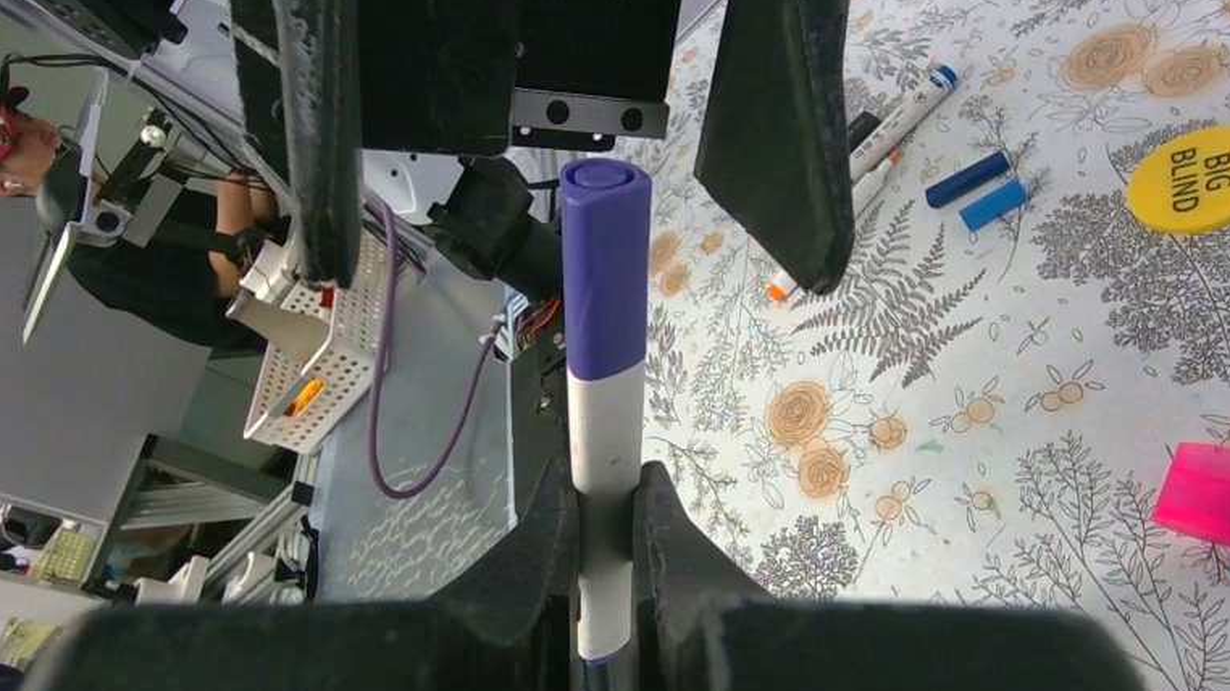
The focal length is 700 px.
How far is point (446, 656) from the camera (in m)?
0.03
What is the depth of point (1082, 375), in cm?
29.4
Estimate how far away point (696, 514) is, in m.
0.41
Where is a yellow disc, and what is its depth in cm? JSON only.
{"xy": [1201, 183], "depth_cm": 28.8}
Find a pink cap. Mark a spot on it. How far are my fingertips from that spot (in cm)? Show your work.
Where the fingertips would meet: at (608, 472), depth ≈ 14.9 cm
Pink cap: at (1216, 486), depth ≈ 23.4 cm
Forward = object depth - fingertip depth = 23.4 - 14.9 = 8.5 cm
Right of the fingertips ≈ 20.6 cm
Down from the fingertips ≈ 1.6 cm
Distance = √(forward² + right² + down²) = √(8.5² + 20.6² + 1.6²) = 22.3 cm
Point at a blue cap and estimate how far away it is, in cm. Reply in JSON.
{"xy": [1006, 199], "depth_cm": 34.9}
